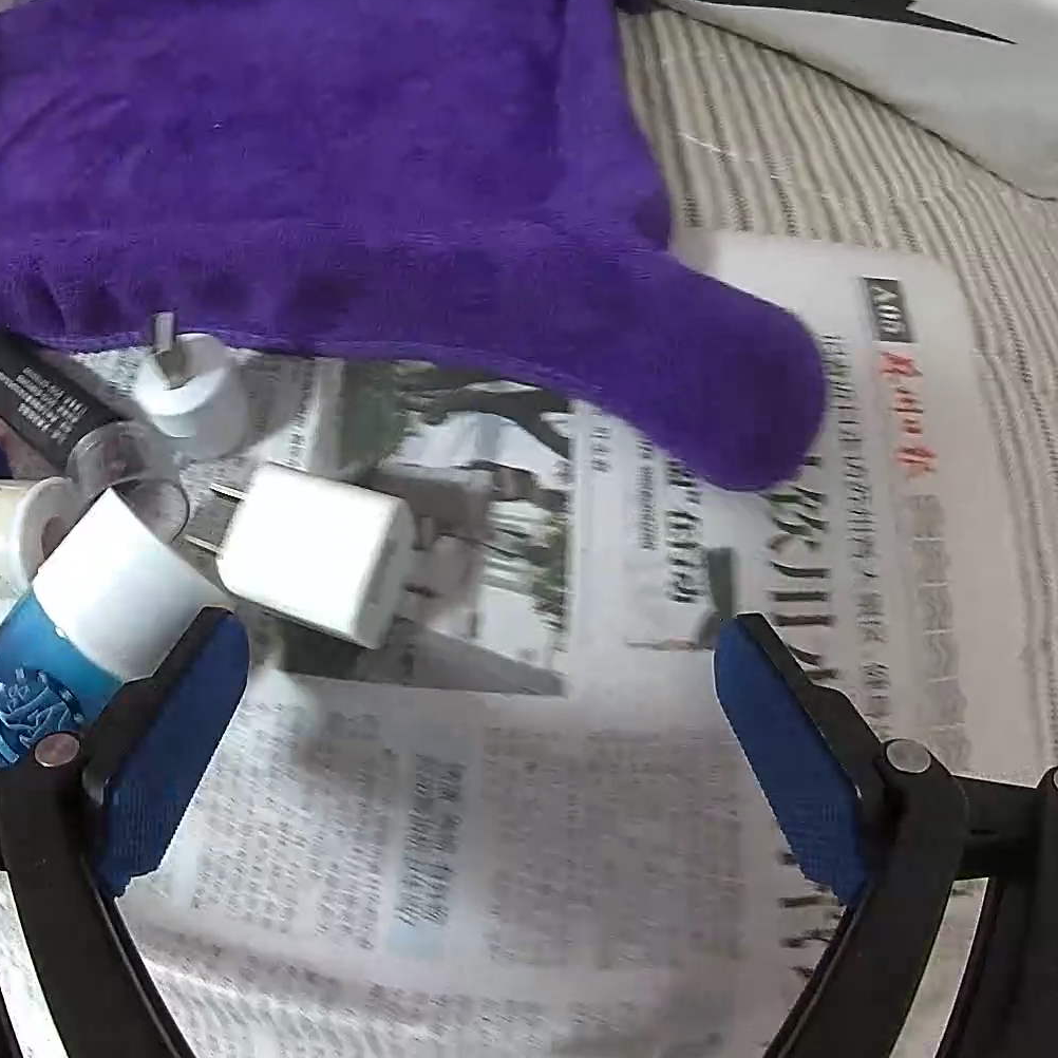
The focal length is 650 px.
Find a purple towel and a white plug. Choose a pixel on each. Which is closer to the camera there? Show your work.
Purple towel: at (363, 139), depth ~ 18.8 cm
White plug: at (317, 550), depth ~ 11.1 cm
Comparison: 11.1 < 18.8
Closer: white plug
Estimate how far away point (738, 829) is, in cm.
10.3
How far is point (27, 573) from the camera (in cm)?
10.7
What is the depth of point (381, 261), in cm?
12.7
